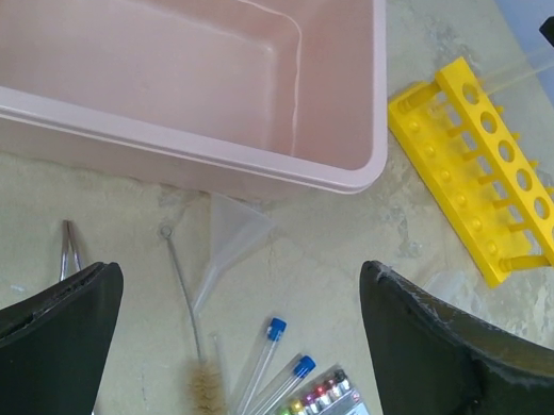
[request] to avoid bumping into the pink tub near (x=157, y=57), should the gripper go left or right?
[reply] Right.
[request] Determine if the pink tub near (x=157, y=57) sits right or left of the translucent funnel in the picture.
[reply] Left.
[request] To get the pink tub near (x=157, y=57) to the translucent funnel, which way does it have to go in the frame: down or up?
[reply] Down.
